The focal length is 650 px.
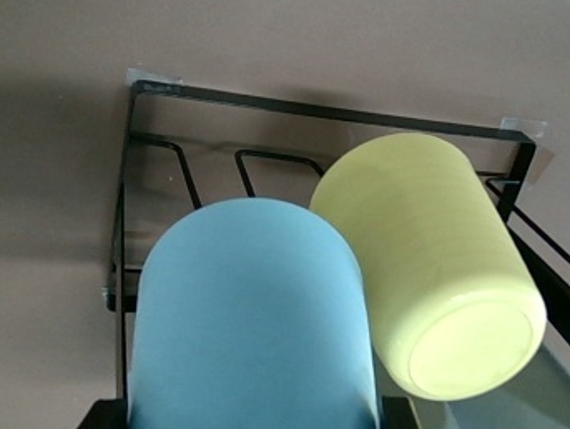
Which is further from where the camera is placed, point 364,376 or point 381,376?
point 381,376

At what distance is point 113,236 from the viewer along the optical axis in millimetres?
349

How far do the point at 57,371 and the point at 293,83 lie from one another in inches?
8.70

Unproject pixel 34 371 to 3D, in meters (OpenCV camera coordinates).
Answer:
(-0.148, 0.092, 0.385)

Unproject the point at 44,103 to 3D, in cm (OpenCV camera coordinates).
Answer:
(-11.4, -5.3, 30.5)

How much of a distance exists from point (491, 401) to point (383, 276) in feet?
0.316

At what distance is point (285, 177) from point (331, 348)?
21.4 cm

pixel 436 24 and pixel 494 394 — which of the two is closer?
pixel 494 394

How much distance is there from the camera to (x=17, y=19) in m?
0.282

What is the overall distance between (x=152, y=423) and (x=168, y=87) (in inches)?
8.06

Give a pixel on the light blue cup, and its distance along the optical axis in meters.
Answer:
(248, 393), 0.136 meters

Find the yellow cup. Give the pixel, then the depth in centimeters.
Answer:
[431,266], 21.0 centimeters

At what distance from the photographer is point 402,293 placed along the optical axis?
0.690 feet

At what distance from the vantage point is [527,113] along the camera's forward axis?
376 millimetres

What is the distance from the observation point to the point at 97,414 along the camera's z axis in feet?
0.491

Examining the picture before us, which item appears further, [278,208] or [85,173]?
[85,173]

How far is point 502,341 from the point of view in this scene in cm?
21.7

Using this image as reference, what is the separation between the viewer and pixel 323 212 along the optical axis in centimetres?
25.5

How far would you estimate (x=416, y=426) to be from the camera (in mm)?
141
